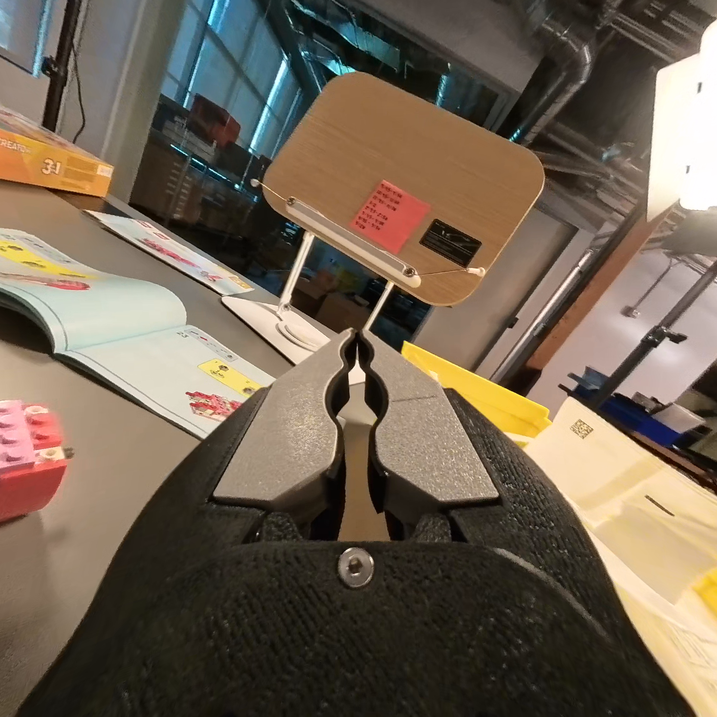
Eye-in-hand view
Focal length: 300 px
distance from the yellow bin at (x=477, y=388) to the point at (x=384, y=199) is roughly 27 cm
From the viewpoint of this photo, the point at (x=33, y=102) is 237 cm away.
As the crow flies, the point at (x=33, y=102) to the point at (x=99, y=394) is 383 cm.
The distance between the camera and the yellow bin at (x=477, y=388) comes out to 34 cm.
Looking through the camera, the point at (x=384, y=199) is about 41 cm away.
The range from the camera to the point at (x=20, y=518) is 12 cm.
